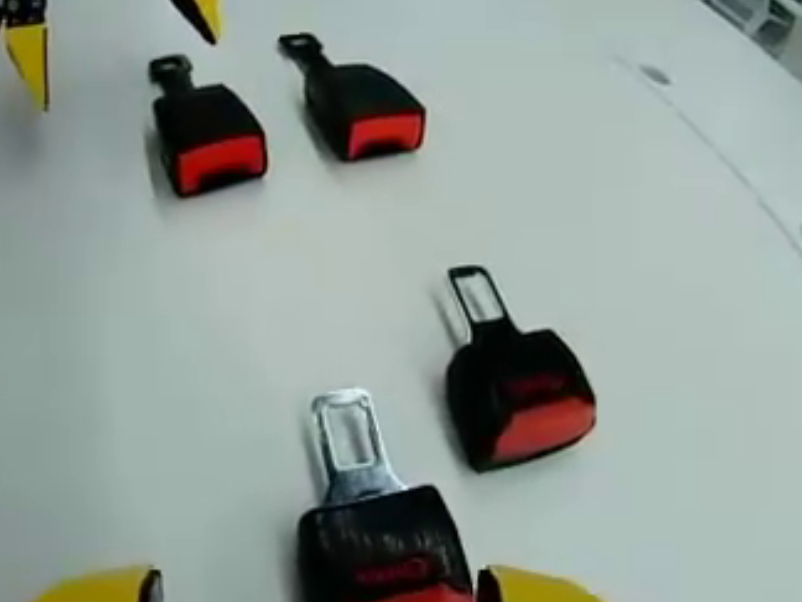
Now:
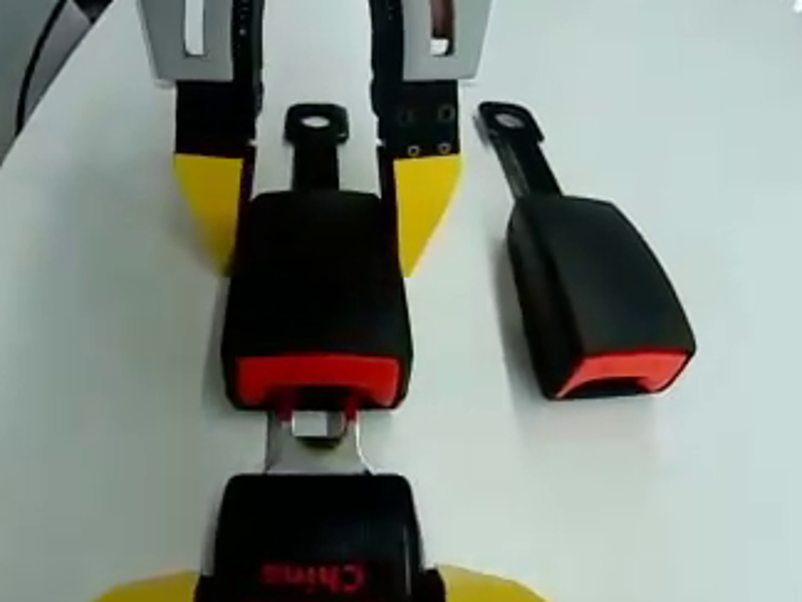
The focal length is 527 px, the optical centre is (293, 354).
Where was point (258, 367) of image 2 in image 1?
[188, 160]
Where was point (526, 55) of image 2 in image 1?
[311, 2]
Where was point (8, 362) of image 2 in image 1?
[15, 222]
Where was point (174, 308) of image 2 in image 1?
[115, 169]
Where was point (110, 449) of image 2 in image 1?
[96, 238]
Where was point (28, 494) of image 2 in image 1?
[49, 276]
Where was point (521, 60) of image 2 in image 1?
[308, 6]
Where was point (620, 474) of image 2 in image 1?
[403, 190]
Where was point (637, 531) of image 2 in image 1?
[425, 214]
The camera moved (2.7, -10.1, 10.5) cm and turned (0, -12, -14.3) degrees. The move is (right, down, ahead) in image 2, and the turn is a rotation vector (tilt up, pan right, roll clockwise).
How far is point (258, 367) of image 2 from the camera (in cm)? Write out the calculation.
Match in image 1: (188, 160)
Lens distortion: too large to triangulate
Estimated depth ≈ 13.3 cm
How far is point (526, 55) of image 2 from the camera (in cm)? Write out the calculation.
Match in image 1: (311, 2)
Lens distortion: too large to triangulate
Estimated depth ≈ 26.5 cm
